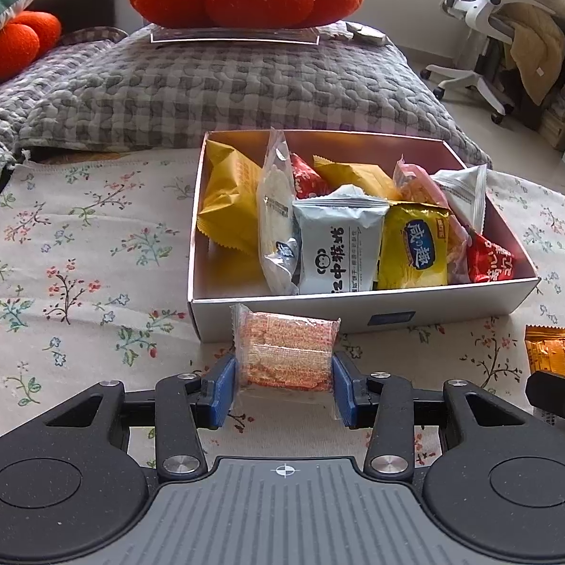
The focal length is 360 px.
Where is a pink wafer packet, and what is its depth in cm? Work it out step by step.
Pixel: (285, 355)
Opposite edges: (233, 346), (333, 350)
Size in the image = sqrt((333 - 233)^2 + (350 - 346)^2) = 100 px
Actual size: about 4.0 cm
Distance from the camera = focal length * actual size / size in the image = 360 * 4.0 / 100 = 14.4 cm
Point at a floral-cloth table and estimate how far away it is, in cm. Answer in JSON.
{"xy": [62, 279], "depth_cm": 24.0}
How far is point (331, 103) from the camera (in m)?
0.355
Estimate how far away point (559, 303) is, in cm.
27.1
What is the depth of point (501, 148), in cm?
122.9
